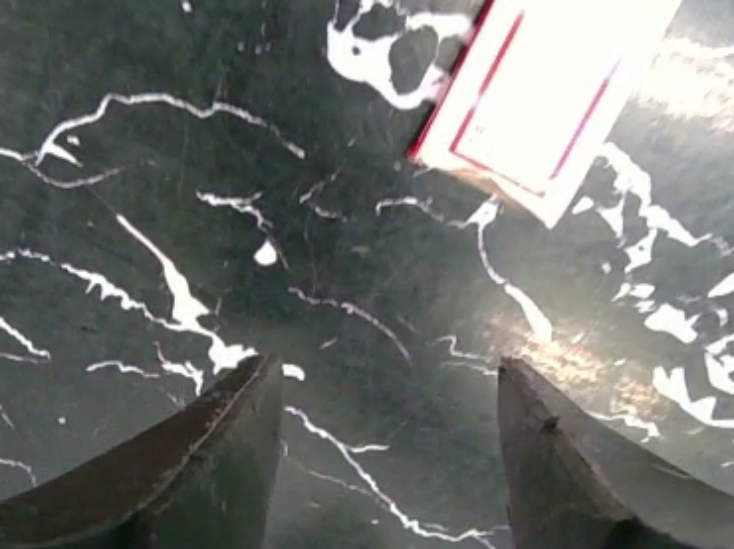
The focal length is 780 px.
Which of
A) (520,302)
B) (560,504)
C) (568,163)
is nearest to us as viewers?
(560,504)

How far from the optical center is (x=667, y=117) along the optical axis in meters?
0.193

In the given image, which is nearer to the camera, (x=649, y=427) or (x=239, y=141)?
(x=239, y=141)

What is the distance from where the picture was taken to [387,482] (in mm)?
224

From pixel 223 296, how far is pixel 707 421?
0.141 meters

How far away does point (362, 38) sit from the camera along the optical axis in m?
0.189

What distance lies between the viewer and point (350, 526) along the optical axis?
0.749 feet

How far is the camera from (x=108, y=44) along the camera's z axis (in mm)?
190

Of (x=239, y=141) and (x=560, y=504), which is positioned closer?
(x=560, y=504)

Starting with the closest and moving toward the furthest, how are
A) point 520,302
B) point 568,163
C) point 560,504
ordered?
1. point 560,504
2. point 568,163
3. point 520,302

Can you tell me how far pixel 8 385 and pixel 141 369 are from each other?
0.038 m

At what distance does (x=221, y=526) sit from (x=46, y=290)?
0.425ft

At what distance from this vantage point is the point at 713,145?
7.67 inches

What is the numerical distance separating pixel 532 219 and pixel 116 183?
4.24 inches

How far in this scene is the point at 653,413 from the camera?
0.711 ft

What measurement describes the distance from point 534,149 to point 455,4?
4.0cm

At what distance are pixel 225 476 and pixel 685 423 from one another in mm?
160

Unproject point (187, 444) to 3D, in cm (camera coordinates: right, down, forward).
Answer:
(-2.3, 2.2, 9.8)

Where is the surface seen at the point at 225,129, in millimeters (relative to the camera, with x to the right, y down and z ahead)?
(-36, -36, 196)

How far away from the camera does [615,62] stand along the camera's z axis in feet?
0.584

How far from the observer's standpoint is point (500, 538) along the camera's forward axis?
229 mm

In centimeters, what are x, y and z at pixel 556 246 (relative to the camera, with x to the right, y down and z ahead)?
(5.0, -0.7, 20.3)
